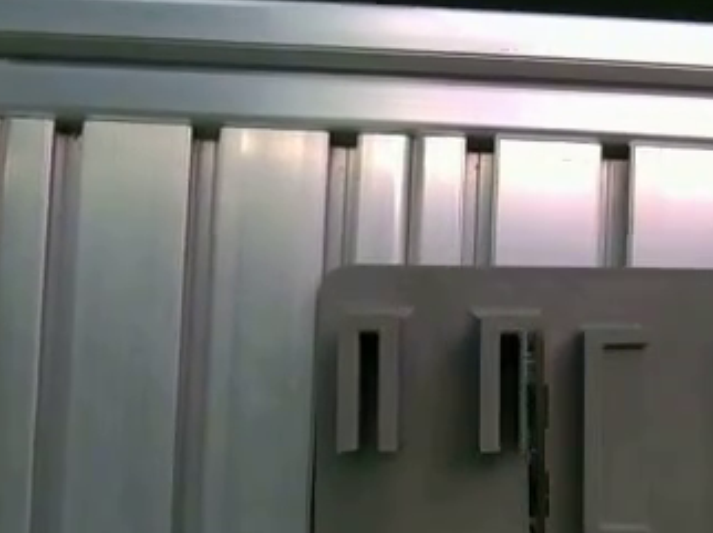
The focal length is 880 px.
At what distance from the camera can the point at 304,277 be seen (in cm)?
25.5

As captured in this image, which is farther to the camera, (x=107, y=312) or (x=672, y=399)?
(x=107, y=312)

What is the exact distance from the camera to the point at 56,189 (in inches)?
10.57

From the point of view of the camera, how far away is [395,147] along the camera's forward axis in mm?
256

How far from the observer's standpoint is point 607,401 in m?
0.23

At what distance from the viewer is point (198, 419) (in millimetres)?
255

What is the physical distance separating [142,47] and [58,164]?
4.2 centimetres

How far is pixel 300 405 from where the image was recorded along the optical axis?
251mm

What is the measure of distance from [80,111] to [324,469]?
0.12m

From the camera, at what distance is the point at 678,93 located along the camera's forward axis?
0.25 metres

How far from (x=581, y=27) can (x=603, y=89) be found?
0.02 metres

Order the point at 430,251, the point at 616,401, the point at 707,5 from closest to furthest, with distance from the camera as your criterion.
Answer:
the point at 616,401
the point at 430,251
the point at 707,5

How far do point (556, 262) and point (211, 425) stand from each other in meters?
0.11

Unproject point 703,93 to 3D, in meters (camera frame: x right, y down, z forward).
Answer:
(0.102, -0.051, 0.251)

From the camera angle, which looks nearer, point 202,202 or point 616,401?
point 616,401

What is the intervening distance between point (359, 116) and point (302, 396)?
82 millimetres

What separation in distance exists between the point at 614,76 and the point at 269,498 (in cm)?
15.8

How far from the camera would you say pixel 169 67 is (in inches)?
10.54

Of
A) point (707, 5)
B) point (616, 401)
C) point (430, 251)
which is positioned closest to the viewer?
point (616, 401)

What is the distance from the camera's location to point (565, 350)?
0.24 metres

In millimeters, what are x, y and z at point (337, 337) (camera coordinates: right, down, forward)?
(-5, 20, 248)

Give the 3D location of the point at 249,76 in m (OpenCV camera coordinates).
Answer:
(-0.030, -0.055, 0.264)
